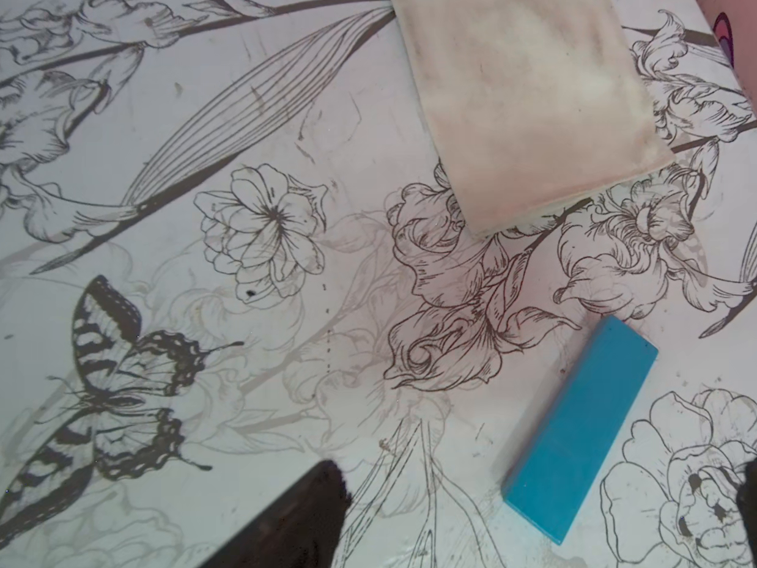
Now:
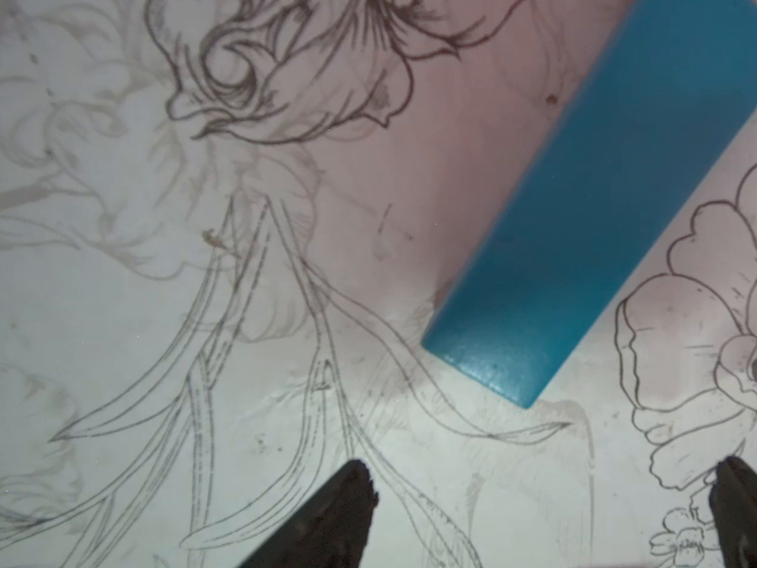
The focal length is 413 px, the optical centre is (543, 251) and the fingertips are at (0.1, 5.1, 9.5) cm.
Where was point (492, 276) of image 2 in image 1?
[544, 454]
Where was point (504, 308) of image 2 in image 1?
[546, 475]
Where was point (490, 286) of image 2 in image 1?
[539, 462]
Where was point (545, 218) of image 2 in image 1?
[568, 422]
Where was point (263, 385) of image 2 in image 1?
[383, 554]
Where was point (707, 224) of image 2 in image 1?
[638, 432]
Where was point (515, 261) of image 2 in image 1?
[555, 446]
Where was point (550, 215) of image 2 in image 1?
[570, 421]
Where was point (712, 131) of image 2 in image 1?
[632, 382]
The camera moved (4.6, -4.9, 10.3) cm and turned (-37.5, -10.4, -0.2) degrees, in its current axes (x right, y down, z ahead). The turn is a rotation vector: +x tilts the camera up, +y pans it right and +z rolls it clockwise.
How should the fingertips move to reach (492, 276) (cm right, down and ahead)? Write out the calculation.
Match in image 1: (544, 454)
Lens distortion: small
Corrected for the turn = (544, 454) rotated by (37.5, 10.4, 0.2) degrees = (619, 169)
Disparity in x = 619 - 492 = 127 px
Pixels from centre = 619 - 543 = 76 px
Depth = (focal length × move right - pixels from centre × move ahead) / disparity = (413 × 4.6 - 76 × 10.3) / 127 = (1899.8 - 782.8) / 127 = 1117 / 127 = 8.8 cm
Right of the camera = (x - centre x) × depth / focal length = (492 - 543) × 8.8 / 413 = -1.1 cm
Down from the camera = (y - centre y) × depth / focal length = (276 - 251) × 8.8 / 413 = 0.5 cm
From the fingertips = (right, down, depth) - fingertips = (-1.1, 0.5, 8.8) - (0.1, 5.1, 9.5) = (-1.2, -4.6, -0.7) cm
Between the fingers? no
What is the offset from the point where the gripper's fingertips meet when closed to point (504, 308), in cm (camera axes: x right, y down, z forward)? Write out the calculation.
Match in image 1: (546, 475)
Lens distortion: small, but non-square pixels can throw off triangulation
Depth ≈ 9.1 cm
Right of the camera = (x - centre x) × depth / focal length = (504 - 543) × 9.1 / 413 = -0.9 cm
Down from the camera = (y - centre y) × depth / focal length = (308 - 251) × 9.1 / 413 = 1.3 cm
From the fingertips = (right, down, depth) - fingertips = (-0.9, 1.3, 9.1) - (0.1, 5.1, 9.5) = (-1.0, -3.8, -0.4) cm
Between the fingers? no
